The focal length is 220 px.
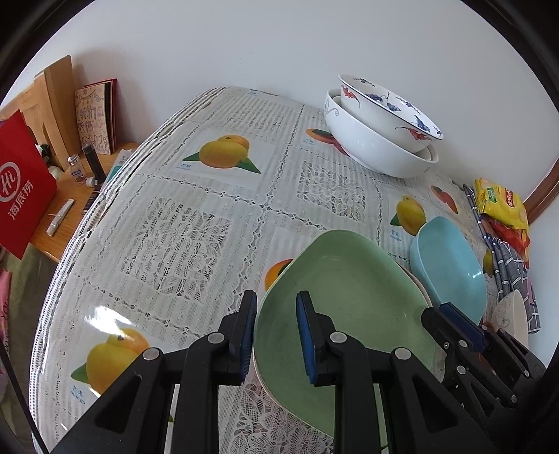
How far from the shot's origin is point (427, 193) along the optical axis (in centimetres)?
28.9

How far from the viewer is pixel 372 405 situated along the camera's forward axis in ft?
0.143

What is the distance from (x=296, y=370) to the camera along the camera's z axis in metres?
0.116

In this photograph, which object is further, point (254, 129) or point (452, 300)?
point (254, 129)

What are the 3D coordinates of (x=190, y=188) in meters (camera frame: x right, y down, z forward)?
(-0.082, -0.053, 0.190)

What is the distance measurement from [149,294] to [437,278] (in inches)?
11.56

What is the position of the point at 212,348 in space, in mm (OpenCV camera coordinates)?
(-23, 39, 70)

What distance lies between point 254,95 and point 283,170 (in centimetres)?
21.6

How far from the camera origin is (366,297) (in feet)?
0.488

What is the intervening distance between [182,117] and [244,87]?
0.560 ft

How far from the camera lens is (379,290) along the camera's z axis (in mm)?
152

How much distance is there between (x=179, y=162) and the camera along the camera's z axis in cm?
20.5

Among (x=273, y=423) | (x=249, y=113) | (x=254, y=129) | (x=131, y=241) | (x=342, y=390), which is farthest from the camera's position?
(x=249, y=113)

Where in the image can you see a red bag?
[21, 182]

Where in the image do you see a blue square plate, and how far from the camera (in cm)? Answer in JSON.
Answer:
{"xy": [450, 262], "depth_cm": 21.9}

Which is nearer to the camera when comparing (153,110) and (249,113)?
(249,113)

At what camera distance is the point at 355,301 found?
14.6 cm

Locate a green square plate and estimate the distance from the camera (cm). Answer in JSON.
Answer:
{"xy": [349, 300], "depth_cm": 14.6}

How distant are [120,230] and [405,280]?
0.243 metres

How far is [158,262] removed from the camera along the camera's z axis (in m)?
0.149
